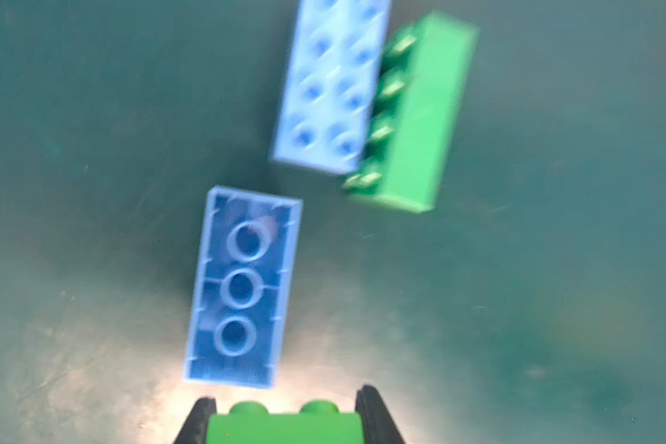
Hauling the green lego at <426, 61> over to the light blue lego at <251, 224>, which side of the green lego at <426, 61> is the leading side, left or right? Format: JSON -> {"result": "left"}
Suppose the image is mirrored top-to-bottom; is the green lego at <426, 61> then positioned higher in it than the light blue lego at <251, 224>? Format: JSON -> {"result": "no"}
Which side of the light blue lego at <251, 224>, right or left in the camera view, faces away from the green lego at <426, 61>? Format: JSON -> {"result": "left"}
